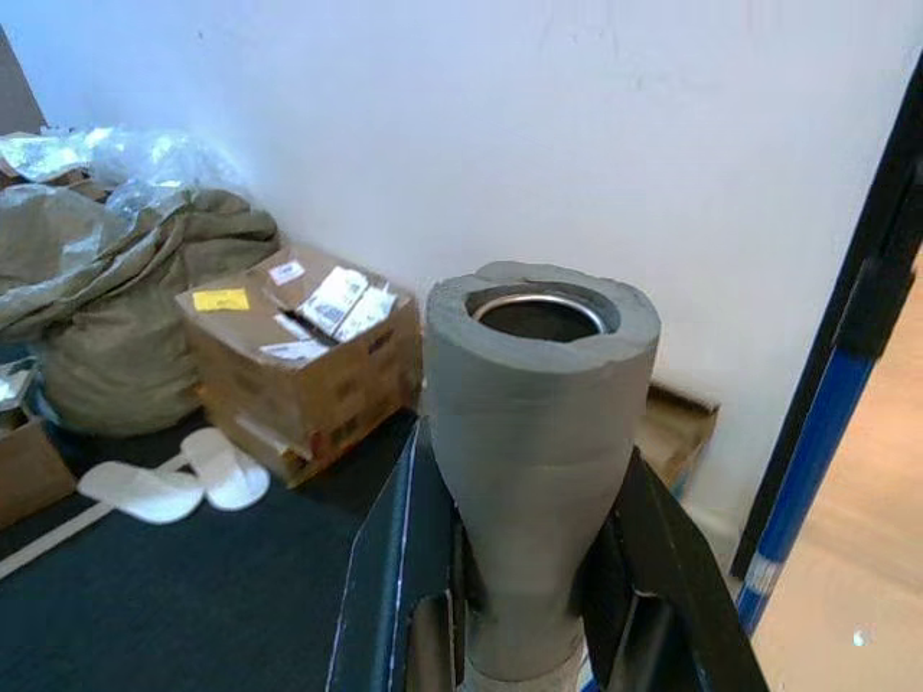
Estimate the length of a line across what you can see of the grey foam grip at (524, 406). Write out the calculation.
Actual size ≈ 5.9 cm
Edge pixels: (470, 660), (554, 267)
Apparent size = √((554 - 470)² + (660 - 267)²) = 402 px
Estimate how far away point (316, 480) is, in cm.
107.2
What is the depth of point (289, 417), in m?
0.974
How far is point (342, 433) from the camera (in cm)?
103.0
